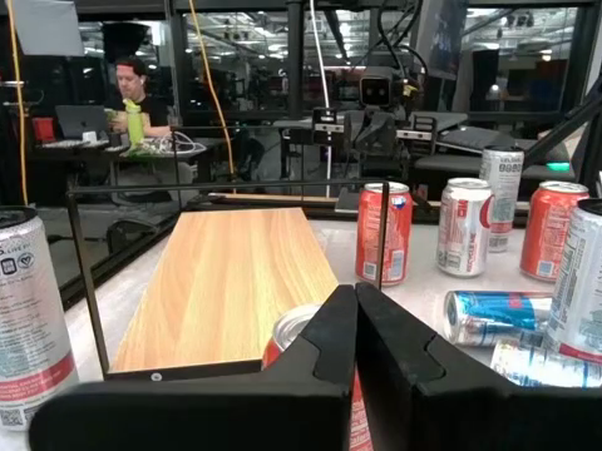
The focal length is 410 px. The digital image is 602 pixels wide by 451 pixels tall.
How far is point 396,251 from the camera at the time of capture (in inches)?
19.28

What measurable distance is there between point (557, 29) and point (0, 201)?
4093mm

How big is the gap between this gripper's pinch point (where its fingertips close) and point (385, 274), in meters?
0.399

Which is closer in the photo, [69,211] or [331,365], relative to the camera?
[331,365]

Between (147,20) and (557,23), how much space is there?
3098mm

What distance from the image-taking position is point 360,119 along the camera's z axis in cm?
57.0

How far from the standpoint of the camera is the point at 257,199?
862 mm

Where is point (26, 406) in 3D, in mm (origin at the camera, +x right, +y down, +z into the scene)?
(-195, 129, 290)

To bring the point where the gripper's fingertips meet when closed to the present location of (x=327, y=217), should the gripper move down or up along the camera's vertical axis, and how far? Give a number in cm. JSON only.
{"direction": "up", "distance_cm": 3.5}

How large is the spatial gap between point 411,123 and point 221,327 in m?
0.398

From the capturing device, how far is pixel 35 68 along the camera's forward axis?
2774 mm

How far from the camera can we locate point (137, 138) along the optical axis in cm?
235.5

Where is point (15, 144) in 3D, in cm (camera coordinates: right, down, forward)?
(-160.3, -45.4, 231.1)

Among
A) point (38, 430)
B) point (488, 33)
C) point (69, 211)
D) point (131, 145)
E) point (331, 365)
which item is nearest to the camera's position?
point (38, 430)

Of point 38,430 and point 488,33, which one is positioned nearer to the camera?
point 38,430

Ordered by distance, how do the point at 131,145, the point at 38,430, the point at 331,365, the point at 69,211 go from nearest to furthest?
1. the point at 38,430
2. the point at 331,365
3. the point at 69,211
4. the point at 131,145

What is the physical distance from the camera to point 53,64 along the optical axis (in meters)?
2.906

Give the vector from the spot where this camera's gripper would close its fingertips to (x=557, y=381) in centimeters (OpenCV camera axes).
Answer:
(16.5, 8.8, 16.4)

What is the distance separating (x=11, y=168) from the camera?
2.392 m

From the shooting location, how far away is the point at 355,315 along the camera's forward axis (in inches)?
3.29

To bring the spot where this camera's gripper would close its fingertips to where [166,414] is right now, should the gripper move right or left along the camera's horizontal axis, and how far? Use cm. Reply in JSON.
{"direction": "left", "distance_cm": 2.5}

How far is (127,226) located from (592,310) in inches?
24.49

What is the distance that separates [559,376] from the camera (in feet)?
0.907

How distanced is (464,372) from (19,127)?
267.5 centimetres

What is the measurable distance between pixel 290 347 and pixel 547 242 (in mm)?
531

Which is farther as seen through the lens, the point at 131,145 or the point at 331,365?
the point at 131,145

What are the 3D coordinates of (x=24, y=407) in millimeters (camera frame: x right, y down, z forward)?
(-196, 130, 290)
